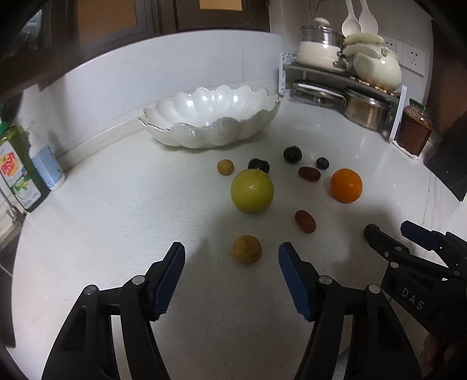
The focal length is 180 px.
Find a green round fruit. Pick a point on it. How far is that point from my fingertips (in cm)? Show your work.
Where the fingertips would meet: at (231, 245), depth ≈ 13.1 cm
Green round fruit: at (252, 189), depth ≈ 18.0 cm
Ahead = object depth - fingertip depth = 18.0 - 13.1 = 4.9 cm
Right of the fingertips ≈ 2.1 cm
Down from the fingertips ≈ -4.4 cm
Distance = √(ahead² + right² + down²) = √(4.9² + 2.1² + (-4.4)²) = 6.9 cm
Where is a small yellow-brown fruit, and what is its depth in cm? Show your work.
Location: (247, 247)
Opposite edges: (232, 249), (261, 249)
Size in the image = 261 - 232 = 29 px
Real size ≈ 2.5 cm
Distance from the camera = focal length × real size / size in the image = 180 × 2.5 / 29 = 15.5 cm
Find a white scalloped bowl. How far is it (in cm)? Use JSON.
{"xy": [203, 119], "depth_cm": 40.0}
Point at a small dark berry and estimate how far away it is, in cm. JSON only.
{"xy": [292, 153], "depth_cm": 25.3}
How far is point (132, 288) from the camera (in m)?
0.064
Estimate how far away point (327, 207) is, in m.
0.199
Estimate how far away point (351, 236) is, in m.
0.167
